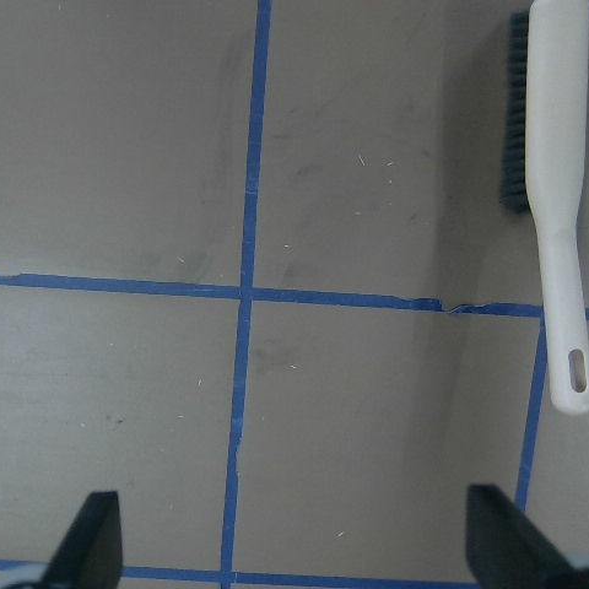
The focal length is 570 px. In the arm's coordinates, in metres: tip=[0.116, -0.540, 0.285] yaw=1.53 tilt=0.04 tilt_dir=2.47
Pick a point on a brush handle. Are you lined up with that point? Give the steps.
Brush handle: pixel (561, 285)
Where the gripper would land: (256, 344)
Error right in the picture ≈ 0.201 m
Error up in the picture ≈ 0.046 m
Picture right, in the arm's axes = (cos(yaw), sin(yaw)) = (cos(1.53), sin(1.53)) = (0.041, 0.999)
Picture up, in the arm's axes = (-sin(yaw), cos(yaw)) = (-0.999, 0.041)
Move = error right × picture right + error up × picture up = 0.201 × (0.041, 0.999) + 0.046 × (-0.999, 0.041) = (-0.038, 0.203) m
Target = tip + move = (0.116, -0.540) + (-0.038, 0.203) = (0.078, -0.337) m
Distance to move = √((-0.038)² + 0.203²) = 0.207 m
Lined up (within 0.02 m)? 0.207 ≥ 0.02, so no
